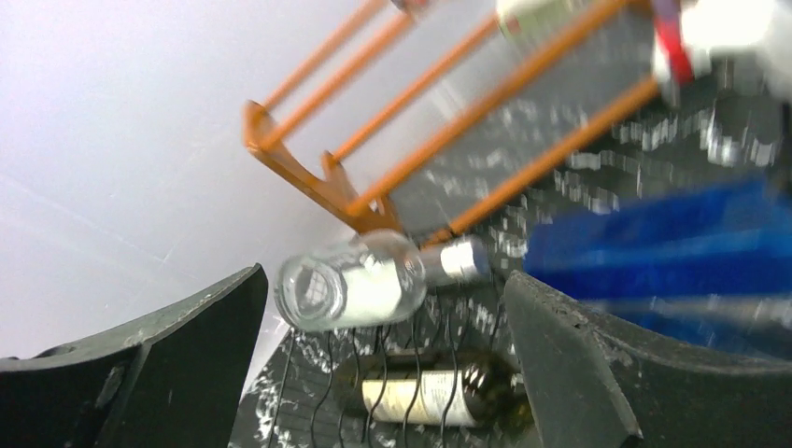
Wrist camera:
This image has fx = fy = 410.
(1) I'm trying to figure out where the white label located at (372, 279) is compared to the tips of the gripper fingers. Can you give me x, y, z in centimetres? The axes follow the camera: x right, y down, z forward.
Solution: (-1.5, 3.6, 27.3)
